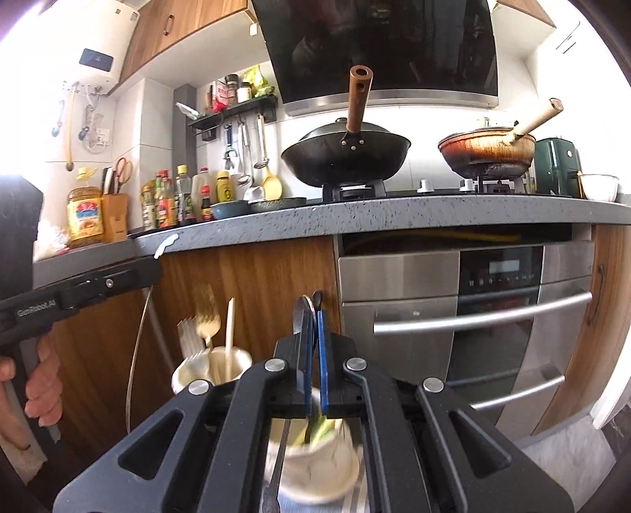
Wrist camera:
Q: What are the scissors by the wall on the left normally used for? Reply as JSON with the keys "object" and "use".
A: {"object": "scissors", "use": "cutting things such as food or packaging"}
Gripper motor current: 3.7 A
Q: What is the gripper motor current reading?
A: 3.7 A
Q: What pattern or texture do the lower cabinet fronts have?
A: They have a brown wood-grain pattern.
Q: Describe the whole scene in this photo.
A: This is a kitchen with a curved grey counter, wooden cabinets and a stainless steel appliance built in below. Two pans sit on the stove, with bottles and hanging utensils along the wall behind the counter. In the foreground, a black gripper is in front of white containers holding utensils, and a person's hand is visible at the left.
Q: quick q: the point near (207, 316) farther from cam than point (364, 392)?
A: yes
Q: How much extra distance from the camera does the black wok near (347, 158) have compared with the metal spoon near (306, 306)? Reply in plain English.
A: Estimated 37.2 cm.
